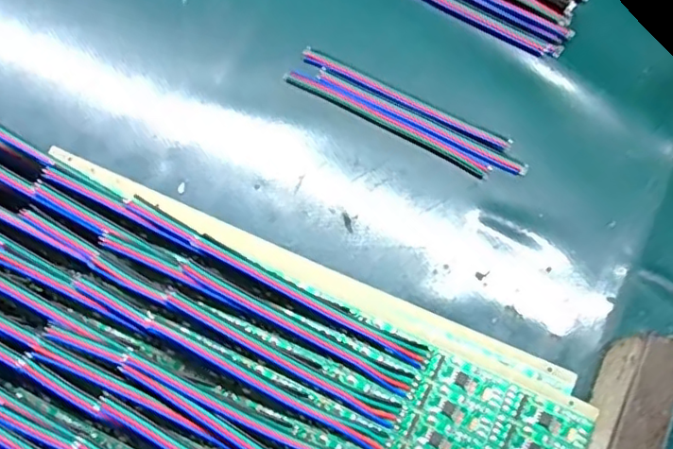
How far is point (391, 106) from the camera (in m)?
0.256
